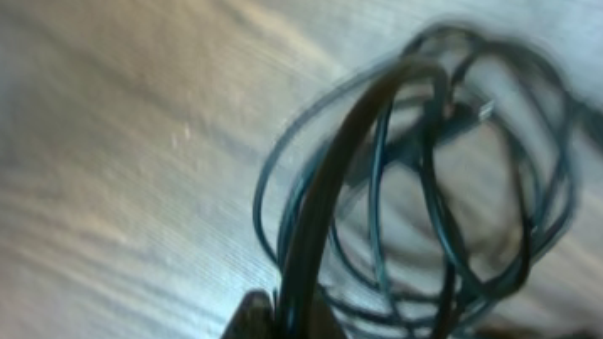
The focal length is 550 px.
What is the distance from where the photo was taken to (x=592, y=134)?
261 mm

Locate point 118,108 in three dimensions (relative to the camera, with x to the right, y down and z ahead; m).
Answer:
(-0.112, -0.038, 0.333)

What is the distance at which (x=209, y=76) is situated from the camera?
0.312m

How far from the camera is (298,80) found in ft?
0.976

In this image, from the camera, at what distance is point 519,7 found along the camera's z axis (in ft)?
0.854

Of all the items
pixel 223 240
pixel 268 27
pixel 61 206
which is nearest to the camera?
pixel 268 27

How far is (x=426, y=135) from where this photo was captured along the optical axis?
0.282 meters

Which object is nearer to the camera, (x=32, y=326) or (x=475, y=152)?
(x=475, y=152)

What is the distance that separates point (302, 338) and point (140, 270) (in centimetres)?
28.9

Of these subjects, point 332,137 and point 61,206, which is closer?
point 332,137

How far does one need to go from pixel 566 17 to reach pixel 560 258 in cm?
11.8

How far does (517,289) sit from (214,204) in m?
0.171

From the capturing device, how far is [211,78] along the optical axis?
31.2cm

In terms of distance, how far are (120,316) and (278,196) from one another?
137mm

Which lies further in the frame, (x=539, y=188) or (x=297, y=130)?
(x=297, y=130)

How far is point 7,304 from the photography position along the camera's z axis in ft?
1.257

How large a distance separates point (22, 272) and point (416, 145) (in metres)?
0.277

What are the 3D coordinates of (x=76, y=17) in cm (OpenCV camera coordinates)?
(-14.0, -9.4, 33.1)

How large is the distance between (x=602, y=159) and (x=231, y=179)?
0.194 m

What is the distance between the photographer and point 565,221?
0.271 meters

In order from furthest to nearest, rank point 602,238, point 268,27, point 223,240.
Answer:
point 223,240
point 268,27
point 602,238

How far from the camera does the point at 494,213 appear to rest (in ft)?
0.920

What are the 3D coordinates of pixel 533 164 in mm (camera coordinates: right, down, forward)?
(115, -3, 271)
